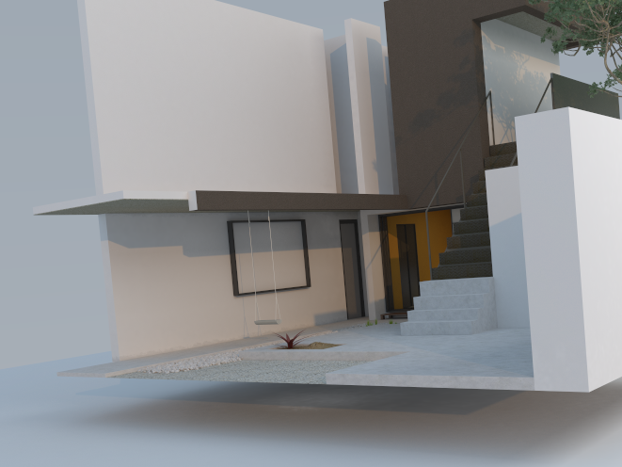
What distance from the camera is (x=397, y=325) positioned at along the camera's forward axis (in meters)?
13.6

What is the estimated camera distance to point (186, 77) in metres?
14.0

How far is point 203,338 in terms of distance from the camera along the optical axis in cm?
1369

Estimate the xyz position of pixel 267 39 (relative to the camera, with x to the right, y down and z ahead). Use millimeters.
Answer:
(-778, -3537, 15576)

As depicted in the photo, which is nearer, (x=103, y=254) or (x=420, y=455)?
(x=420, y=455)

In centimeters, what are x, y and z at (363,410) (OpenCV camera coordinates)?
(66, 222, 1033)

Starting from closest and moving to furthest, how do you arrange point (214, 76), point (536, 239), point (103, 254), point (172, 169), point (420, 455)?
point (536, 239) → point (420, 455) → point (103, 254) → point (172, 169) → point (214, 76)

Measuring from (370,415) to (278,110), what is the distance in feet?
24.1

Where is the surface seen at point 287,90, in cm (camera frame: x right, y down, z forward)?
(-43, -266, 1587)

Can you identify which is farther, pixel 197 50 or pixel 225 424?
pixel 197 50

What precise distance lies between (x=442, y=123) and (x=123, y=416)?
24.0ft

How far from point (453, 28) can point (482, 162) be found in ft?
7.76

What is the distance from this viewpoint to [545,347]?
6953mm

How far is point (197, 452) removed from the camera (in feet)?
28.8

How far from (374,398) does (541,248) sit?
4.76m

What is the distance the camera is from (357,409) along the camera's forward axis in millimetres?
10436

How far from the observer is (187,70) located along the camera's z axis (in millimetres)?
13984

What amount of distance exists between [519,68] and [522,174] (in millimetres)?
9098

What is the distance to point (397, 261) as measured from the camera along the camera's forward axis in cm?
1676

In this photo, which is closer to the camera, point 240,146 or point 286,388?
point 286,388

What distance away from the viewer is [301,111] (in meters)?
16.1

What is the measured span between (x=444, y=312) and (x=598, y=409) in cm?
299

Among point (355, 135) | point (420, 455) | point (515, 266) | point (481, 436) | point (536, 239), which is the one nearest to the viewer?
point (536, 239)
